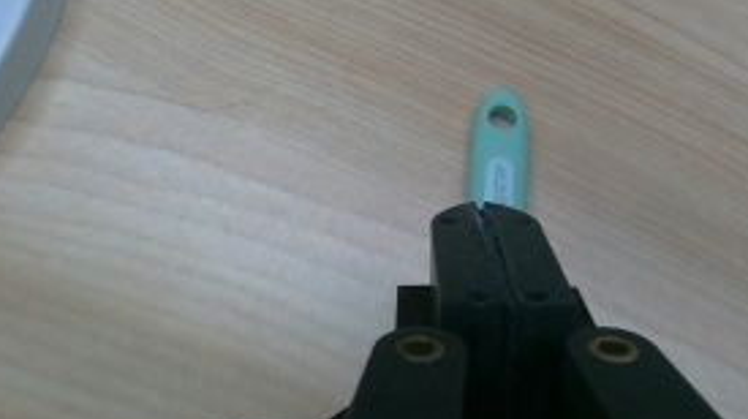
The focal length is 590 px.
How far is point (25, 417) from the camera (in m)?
0.134
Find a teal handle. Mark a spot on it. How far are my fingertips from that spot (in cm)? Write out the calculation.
Where the fingertips would meet: pixel (475, 248), depth ≈ 11.2 cm
Teal handle: pixel (499, 145), depth ≈ 15.2 cm
Ahead = object depth - fingertip depth = 15.2 - 11.2 = 4.0 cm
Right of the fingertips ≈ 0.9 cm
Down from the fingertips ≈ -2.4 cm
Distance = √(ahead² + right² + down²) = √(4.0² + 0.9² + (-2.4)²) = 4.8 cm
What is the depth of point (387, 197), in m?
0.153
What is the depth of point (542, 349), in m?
0.076
